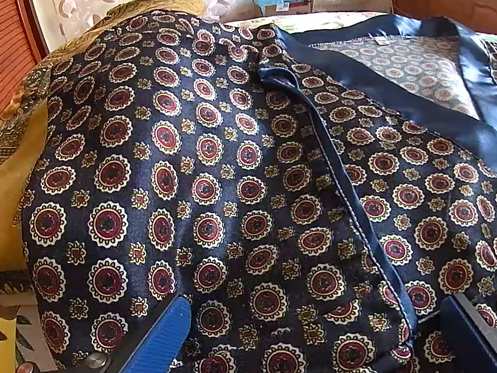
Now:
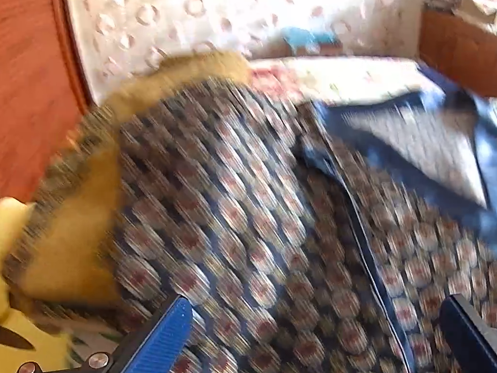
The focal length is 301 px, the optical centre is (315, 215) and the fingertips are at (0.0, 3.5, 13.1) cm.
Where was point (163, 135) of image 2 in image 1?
[95, 68]
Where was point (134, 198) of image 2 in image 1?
[59, 140]
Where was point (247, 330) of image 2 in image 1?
[185, 279]
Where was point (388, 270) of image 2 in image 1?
[371, 198]
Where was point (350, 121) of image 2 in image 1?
[316, 44]
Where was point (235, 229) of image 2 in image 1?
[169, 156]
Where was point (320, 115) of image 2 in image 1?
[280, 38]
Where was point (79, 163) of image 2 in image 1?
[19, 122]
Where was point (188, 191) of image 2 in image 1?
[116, 120]
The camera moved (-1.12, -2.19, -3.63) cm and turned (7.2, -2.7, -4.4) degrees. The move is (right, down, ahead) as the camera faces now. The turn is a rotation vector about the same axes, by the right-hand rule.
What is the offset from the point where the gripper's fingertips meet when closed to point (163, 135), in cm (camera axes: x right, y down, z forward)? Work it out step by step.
Match in image 1: (95, 68)
Lens distortion: too large to triangulate
Depth ~ 16.4 cm
Right of the camera ~ -9.4 cm
Down from the camera ~ -5.0 cm
Offset = (right, down, depth) - fingertips = (-9.4, -5.0, 16.4) - (0.0, 3.5, 13.1) = (-9.4, -8.5, 3.3) cm
Between the fingers? no
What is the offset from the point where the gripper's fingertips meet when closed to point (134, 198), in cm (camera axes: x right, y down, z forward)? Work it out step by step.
Match in image 1: (59, 140)
Lens distortion: too large to triangulate
Depth ~ 13.9 cm
Right of the camera ~ -9.6 cm
Down from the camera ~ -0.9 cm
Offset = (right, down, depth) - fingertips = (-9.6, -0.9, 13.9) - (0.0, 3.5, 13.1) = (-9.6, -4.4, 0.8) cm
Between the fingers? no
